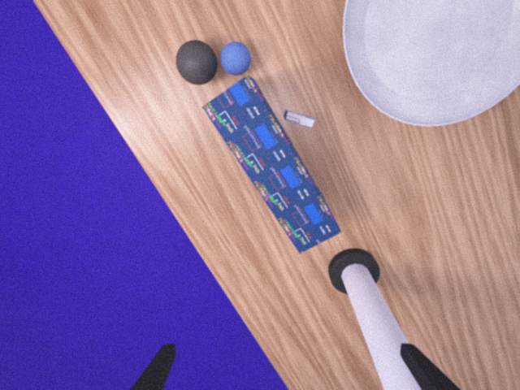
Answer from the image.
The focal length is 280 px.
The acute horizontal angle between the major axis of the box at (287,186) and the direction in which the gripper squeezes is 58°.
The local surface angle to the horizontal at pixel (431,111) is 36°.
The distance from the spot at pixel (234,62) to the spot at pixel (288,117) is 4 inches.
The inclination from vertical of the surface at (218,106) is 90°.
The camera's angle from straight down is 20°.
